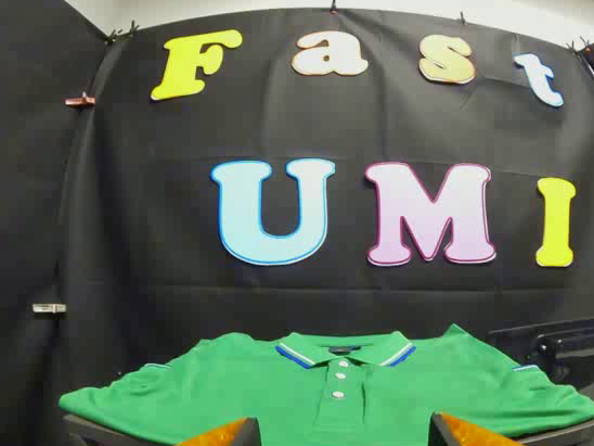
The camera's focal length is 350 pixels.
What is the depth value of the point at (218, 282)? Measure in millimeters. Somewhere near 894 millimeters.
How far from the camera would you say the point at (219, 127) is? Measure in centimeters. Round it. That's 97 centimeters.
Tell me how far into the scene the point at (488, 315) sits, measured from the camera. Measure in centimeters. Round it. Somewhere near 85 centimeters.
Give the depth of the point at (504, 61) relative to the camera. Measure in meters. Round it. Looks like 0.96 meters.
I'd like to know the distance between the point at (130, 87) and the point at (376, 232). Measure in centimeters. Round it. approx 96 centimeters
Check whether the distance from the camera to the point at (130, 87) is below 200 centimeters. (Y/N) Y.
